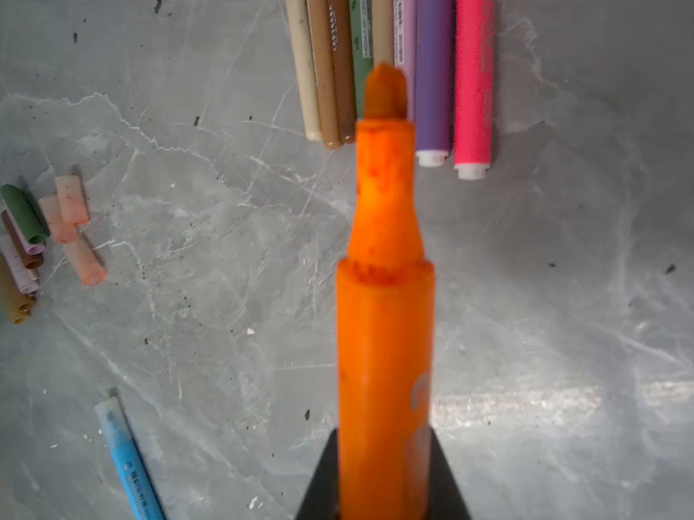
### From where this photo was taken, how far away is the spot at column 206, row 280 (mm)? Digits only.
263

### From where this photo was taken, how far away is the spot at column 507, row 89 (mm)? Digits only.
152

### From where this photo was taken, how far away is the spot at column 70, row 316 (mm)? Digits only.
360

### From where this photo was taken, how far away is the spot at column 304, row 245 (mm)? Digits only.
218

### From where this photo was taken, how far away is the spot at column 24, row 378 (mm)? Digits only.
420

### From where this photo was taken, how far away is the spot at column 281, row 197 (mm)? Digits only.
221

